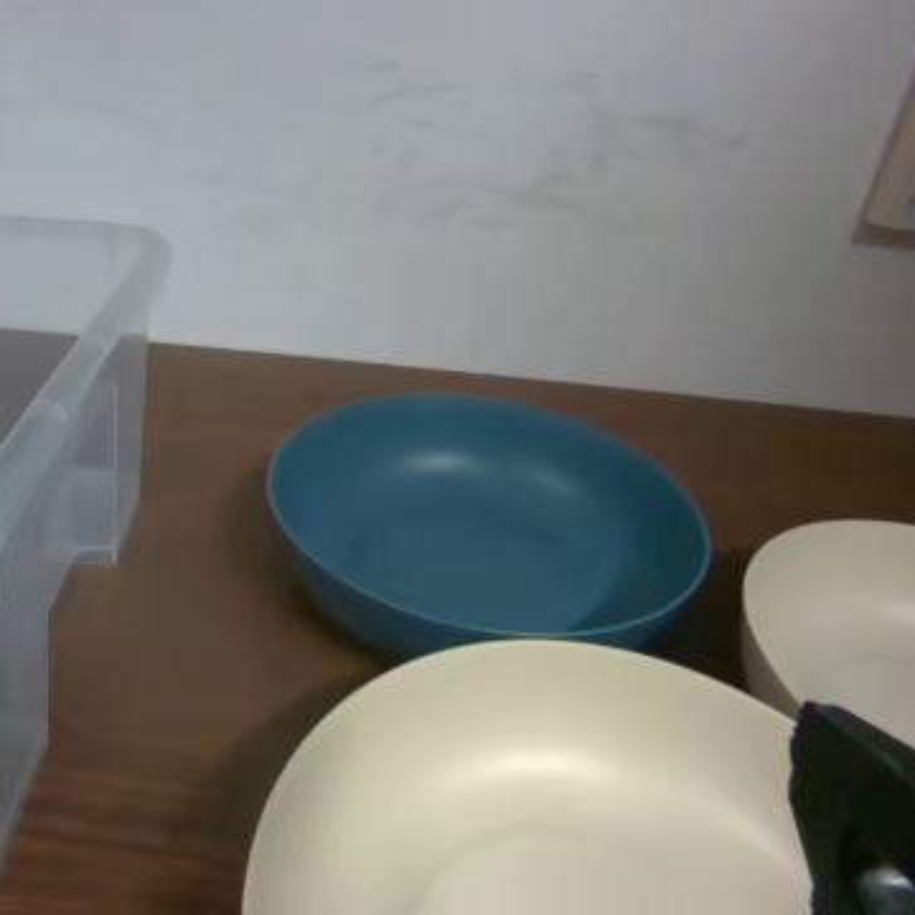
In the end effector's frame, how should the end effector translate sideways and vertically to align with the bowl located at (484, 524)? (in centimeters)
6.6 centimeters to the right / 14.5 centimeters down
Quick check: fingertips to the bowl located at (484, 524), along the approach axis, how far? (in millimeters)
approx. 312 millimeters
